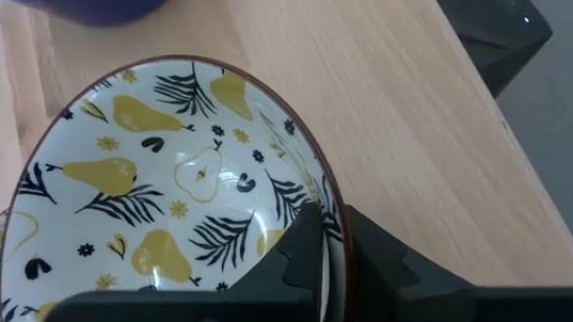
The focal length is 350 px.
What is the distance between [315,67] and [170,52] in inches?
3.09

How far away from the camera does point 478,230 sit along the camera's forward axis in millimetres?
131

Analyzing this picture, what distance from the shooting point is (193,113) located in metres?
0.13

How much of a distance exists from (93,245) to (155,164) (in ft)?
0.12

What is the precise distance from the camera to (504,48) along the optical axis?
55.2 cm

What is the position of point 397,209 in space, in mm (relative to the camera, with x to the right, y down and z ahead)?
(45, 20, 141)

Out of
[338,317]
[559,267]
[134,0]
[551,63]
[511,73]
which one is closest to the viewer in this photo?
[338,317]

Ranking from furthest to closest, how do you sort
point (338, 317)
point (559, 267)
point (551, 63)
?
point (551, 63), point (559, 267), point (338, 317)

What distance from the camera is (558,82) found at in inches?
33.77

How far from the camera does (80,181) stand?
131 millimetres

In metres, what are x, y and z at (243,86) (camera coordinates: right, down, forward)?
(-0.013, -0.023, 0.109)

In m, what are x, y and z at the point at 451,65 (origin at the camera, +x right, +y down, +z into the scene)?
(0.071, -0.041, 0.146)

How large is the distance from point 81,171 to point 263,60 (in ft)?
0.30

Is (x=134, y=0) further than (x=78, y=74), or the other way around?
(x=78, y=74)

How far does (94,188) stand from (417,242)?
127 mm

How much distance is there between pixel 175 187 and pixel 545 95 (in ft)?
3.37

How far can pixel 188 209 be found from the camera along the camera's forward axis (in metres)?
0.14

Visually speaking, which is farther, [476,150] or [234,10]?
[234,10]

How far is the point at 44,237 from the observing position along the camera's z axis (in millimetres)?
126

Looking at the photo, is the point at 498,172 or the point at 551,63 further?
the point at 551,63

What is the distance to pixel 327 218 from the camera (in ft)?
0.30

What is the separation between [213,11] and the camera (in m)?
0.18

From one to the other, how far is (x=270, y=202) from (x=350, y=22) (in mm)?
95
